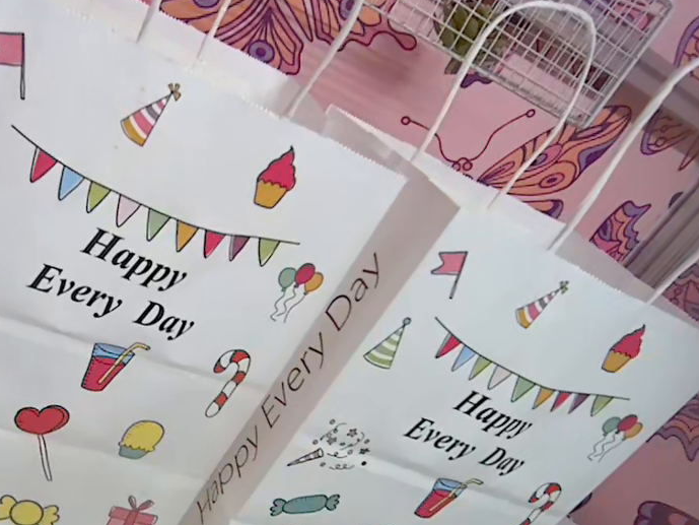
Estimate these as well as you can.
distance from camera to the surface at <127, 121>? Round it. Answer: 0.28 meters.
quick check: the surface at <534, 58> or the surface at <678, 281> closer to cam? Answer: The surface at <534, 58>.
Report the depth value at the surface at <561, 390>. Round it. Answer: 0.42 meters.
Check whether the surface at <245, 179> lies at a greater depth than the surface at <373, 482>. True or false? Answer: False.
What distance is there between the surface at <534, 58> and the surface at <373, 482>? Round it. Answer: 0.47 meters.
